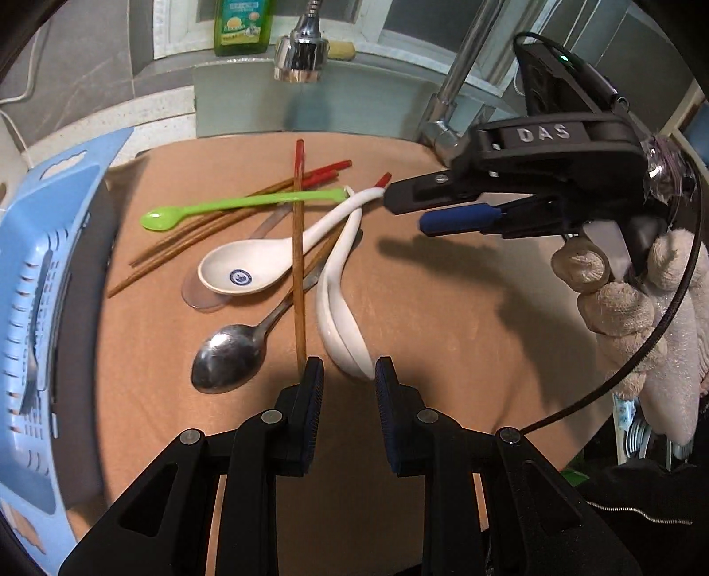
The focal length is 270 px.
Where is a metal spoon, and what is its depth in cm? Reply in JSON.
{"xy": [228, 354], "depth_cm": 14.2}
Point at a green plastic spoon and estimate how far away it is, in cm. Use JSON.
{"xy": [259, 200], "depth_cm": 19.2}
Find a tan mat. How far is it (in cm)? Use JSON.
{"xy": [443, 332], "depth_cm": 19.4}
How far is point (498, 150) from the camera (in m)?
0.083
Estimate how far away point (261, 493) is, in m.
0.047
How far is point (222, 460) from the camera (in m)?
0.063
